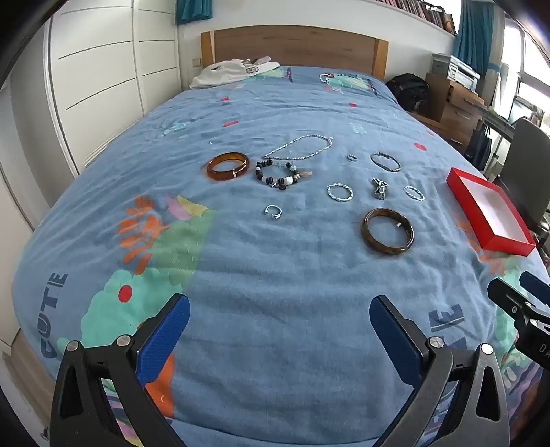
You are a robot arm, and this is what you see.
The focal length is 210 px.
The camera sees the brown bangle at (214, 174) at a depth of 329 mm.
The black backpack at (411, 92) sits 1143 mm from the camera.
